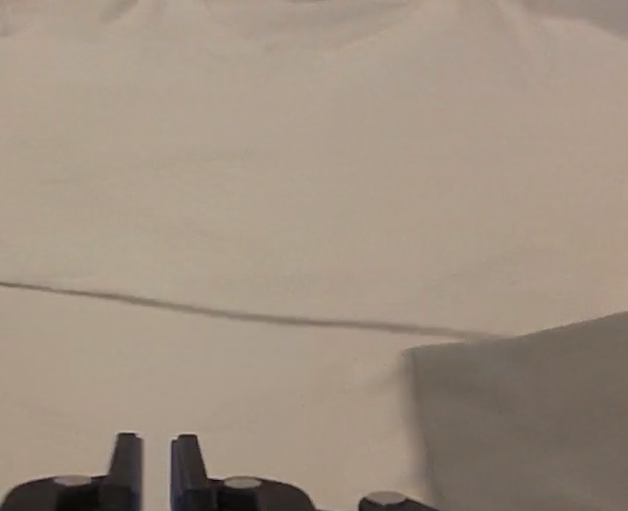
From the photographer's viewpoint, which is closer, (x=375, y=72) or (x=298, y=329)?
(x=298, y=329)

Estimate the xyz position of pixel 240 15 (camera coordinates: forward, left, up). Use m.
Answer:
(0.398, 0.041, 0.151)

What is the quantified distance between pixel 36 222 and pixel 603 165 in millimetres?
288

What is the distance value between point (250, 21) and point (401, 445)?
0.889 ft

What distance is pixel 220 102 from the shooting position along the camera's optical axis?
35.2 centimetres

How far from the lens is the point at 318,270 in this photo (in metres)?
0.287

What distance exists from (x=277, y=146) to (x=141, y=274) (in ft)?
0.311

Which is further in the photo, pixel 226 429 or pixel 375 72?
pixel 375 72

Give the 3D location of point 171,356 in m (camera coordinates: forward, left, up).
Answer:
(0.268, 0.058, -0.042)

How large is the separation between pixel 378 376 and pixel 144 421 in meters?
0.095

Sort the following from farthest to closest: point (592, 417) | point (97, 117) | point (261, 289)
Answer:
1. point (97, 117)
2. point (261, 289)
3. point (592, 417)

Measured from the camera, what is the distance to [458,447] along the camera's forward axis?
0.239 meters

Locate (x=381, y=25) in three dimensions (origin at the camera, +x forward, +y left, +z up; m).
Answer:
(0.380, -0.045, 0.136)

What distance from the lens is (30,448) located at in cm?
24.7

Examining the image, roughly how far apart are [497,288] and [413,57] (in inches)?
5.92

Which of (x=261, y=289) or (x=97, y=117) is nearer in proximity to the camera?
(x=261, y=289)

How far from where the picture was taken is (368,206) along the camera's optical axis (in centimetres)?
30.4

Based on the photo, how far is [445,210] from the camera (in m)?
0.300

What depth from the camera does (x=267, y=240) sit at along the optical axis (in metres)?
0.297

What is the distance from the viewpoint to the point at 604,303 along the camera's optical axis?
0.269 m

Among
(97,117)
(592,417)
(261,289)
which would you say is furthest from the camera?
(97,117)

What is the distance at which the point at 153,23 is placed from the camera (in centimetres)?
39.9

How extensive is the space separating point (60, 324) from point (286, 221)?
0.112 metres
